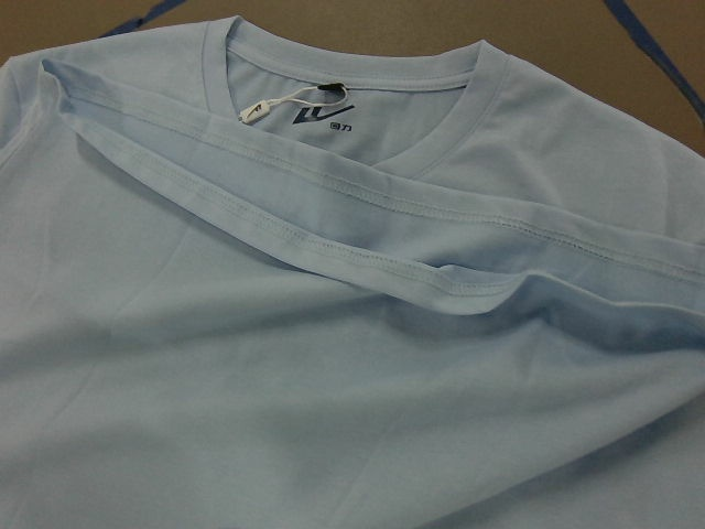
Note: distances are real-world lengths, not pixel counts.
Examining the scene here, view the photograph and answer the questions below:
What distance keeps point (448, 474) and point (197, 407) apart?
13.9cm

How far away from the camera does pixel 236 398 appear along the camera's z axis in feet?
0.919

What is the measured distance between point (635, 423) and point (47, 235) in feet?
1.166

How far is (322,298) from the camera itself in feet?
0.940

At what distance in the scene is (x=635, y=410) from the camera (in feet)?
0.804

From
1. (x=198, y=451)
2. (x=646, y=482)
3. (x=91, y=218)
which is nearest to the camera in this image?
(x=646, y=482)

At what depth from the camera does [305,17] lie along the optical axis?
33.4cm

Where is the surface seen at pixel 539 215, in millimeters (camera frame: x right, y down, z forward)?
(100, -26, 275)

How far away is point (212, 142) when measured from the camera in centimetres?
32.2

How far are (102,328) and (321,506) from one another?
0.163 meters

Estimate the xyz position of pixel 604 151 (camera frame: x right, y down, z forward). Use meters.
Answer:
(0.137, -0.061, 0.279)

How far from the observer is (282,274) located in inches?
11.56

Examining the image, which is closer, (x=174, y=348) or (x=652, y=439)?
(x=652, y=439)

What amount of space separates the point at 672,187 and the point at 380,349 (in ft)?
0.579

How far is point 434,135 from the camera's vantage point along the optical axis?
0.299 m

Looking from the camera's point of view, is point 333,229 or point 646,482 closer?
point 646,482

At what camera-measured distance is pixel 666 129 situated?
27.8 cm

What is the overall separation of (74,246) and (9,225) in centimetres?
5.4

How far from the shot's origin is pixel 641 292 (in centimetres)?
26.0

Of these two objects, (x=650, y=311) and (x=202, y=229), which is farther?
(x=202, y=229)

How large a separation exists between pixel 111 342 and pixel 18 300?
7.5 centimetres

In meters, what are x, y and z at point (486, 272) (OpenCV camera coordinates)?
(0.072, 0.005, 0.276)

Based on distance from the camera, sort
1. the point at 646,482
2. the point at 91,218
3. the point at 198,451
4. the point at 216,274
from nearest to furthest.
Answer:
the point at 646,482, the point at 198,451, the point at 216,274, the point at 91,218
